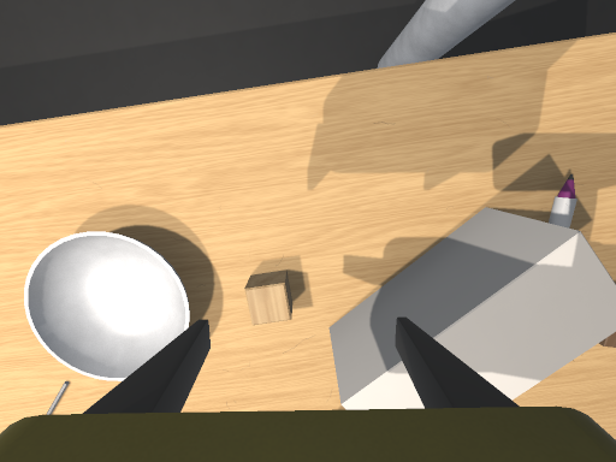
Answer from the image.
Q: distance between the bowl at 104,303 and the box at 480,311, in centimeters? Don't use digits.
Twenty-nine centimetres.
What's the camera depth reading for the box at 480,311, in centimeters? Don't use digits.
Eighteen centimetres.
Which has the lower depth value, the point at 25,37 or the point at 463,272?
The point at 463,272.
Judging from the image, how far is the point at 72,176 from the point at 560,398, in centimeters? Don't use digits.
Forty-eight centimetres.
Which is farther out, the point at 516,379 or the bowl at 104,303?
The bowl at 104,303.
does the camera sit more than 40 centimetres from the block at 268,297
No.
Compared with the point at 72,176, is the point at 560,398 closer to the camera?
No.
